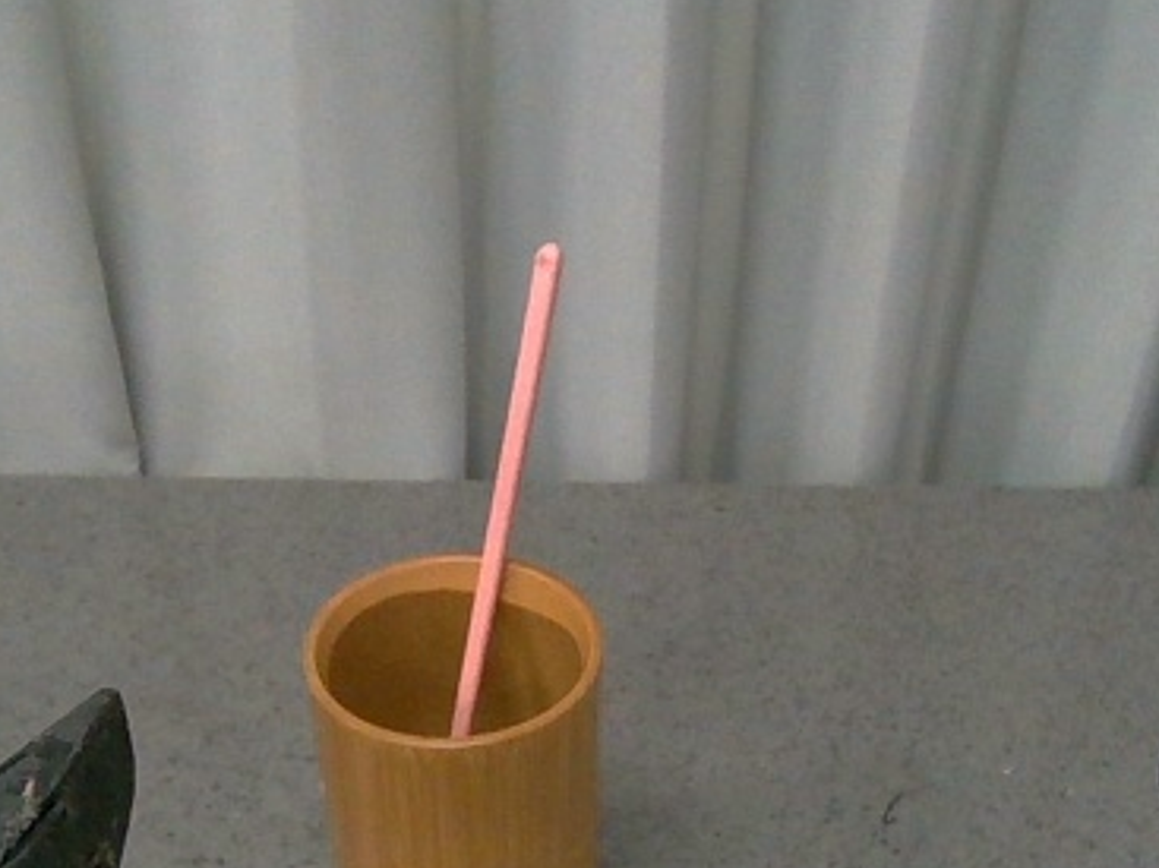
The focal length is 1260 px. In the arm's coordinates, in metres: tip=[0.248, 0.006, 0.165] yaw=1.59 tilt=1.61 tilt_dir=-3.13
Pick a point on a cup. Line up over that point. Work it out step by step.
Cup: pixel (468, 838)
Spot straight below the gripper: below the image
Gap right in the image ≈ -0.027 m
Gap up in the image ≈ 0.165 m
Image right, in the arm's axes = (cos(yaw), sin(yaw)) = (cos(1.59), sin(1.59)) = (-0.019, 1.000)
Image up, in the arm's axes = (-sin(yaw), cos(yaw)) = (-1.000, -0.019)
Move = gap right × image right + gap up × image up = -0.027 × (-0.019, 1.000) + 0.165 × (-1.000, -0.019) = (-0.164, -0.030) m
Goal = tip + move = (0.248, 0.006) + (-0.164, -0.030) = (0.084, -0.024) m
Distance to move = √((-0.164)² + (-0.030)²) = 0.167 m
Already lined up (within 0.02 m)? 0.167 ≥ 0.02, so no
